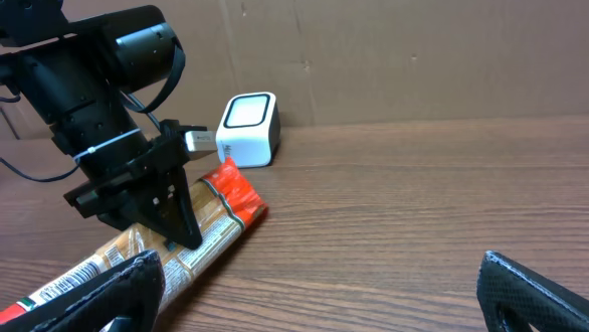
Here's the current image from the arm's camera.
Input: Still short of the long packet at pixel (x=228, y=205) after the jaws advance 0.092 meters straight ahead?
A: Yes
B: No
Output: A
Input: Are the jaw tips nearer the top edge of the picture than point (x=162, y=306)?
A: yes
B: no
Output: A
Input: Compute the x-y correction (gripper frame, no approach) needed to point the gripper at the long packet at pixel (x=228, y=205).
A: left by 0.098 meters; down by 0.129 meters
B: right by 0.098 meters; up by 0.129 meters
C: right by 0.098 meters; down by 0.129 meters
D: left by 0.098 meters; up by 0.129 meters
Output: A
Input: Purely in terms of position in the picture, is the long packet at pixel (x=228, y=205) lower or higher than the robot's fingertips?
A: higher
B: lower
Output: A
